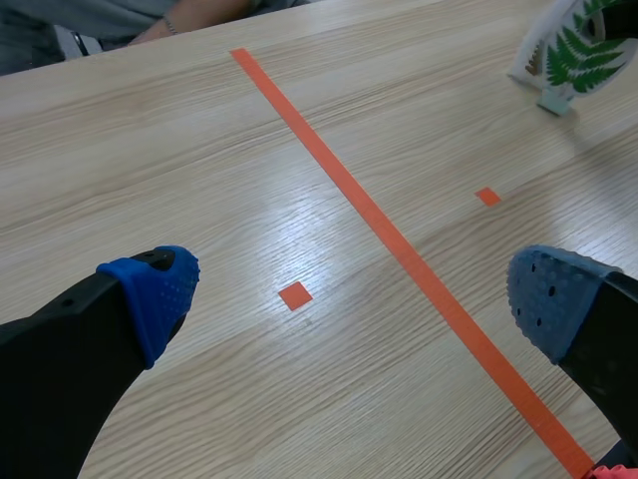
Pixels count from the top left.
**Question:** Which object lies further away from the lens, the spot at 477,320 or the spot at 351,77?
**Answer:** The spot at 351,77.

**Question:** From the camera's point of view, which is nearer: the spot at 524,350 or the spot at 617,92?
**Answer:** The spot at 524,350.

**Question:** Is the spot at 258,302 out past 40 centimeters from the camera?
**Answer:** No.

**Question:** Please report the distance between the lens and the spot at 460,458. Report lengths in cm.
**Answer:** About 24.7 centimeters.

